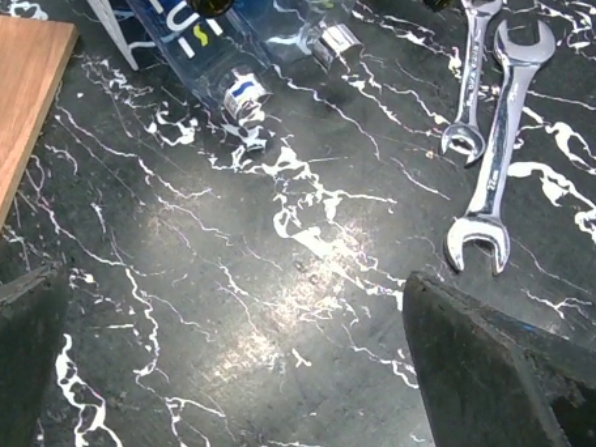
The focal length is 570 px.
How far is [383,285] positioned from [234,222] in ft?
0.382

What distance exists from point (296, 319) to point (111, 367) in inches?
5.19

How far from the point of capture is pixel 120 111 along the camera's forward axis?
1.491 feet

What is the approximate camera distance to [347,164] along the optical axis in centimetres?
43.8

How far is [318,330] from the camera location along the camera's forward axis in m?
0.393

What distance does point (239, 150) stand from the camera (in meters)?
0.442

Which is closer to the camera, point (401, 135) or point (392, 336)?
point (392, 336)

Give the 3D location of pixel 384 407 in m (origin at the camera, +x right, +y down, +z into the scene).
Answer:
(0.055, 0.119, 0.375)

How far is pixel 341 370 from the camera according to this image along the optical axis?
0.383 meters

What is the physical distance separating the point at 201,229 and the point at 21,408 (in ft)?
1.001

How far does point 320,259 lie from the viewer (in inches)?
16.19

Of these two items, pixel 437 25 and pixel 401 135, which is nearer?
pixel 401 135

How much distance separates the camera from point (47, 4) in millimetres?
495

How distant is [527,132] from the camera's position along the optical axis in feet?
1.472

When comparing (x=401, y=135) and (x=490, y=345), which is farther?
(x=401, y=135)

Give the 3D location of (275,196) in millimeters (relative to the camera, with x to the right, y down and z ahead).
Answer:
(-18, -20, 428)

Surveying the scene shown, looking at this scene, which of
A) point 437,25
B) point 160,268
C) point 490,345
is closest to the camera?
point 490,345

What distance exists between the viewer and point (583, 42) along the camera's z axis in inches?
18.88

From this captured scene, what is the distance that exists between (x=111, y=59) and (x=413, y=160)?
0.267 metres

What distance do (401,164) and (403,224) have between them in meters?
0.049

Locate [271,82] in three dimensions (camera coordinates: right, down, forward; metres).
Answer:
(-0.023, -0.116, 0.465)

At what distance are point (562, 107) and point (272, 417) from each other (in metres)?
0.322

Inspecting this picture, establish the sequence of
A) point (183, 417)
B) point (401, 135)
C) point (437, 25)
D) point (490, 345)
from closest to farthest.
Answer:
point (490, 345) < point (183, 417) < point (401, 135) < point (437, 25)
